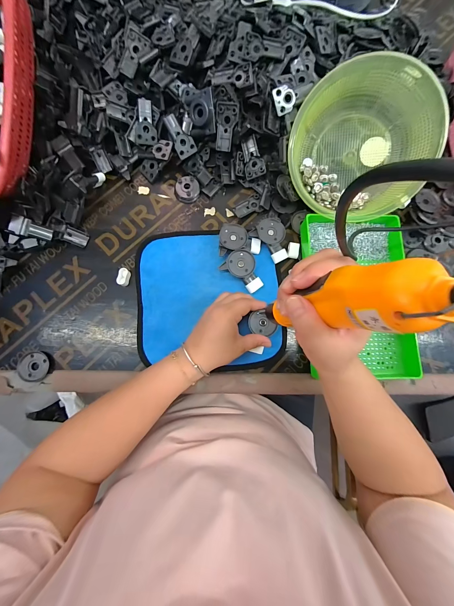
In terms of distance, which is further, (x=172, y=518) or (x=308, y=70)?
(x=308, y=70)

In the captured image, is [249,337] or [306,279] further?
[249,337]

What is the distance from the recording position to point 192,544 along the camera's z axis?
194mm

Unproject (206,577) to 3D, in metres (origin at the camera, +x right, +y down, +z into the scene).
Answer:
(-0.015, 0.202, 0.180)

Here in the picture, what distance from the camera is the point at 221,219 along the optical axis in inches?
15.96

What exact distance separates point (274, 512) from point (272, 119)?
0.474m

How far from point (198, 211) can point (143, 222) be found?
3.58 inches

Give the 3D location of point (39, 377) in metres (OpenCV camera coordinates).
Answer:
(-0.271, 0.107, 0.351)

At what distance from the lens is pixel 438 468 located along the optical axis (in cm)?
25.6

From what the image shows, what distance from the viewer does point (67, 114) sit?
1.176 feet

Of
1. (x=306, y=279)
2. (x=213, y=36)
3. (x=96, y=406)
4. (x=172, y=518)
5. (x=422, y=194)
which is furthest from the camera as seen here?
(x=422, y=194)

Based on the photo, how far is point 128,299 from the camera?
0.376m

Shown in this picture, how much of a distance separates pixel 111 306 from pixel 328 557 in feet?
1.213

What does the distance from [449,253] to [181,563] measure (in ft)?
1.768

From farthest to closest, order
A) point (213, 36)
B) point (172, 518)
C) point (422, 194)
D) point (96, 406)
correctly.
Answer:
point (422, 194)
point (213, 36)
point (96, 406)
point (172, 518)

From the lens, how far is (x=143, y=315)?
368 mm

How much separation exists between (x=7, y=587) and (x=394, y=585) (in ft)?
0.916

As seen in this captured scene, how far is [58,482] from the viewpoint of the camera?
0.259 meters

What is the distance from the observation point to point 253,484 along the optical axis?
0.240 m

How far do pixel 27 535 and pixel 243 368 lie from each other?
0.263m

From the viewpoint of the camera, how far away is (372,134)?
370 mm

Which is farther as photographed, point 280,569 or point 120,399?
point 120,399

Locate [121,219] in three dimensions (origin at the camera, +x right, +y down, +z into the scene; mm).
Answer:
(-172, -136, 398)
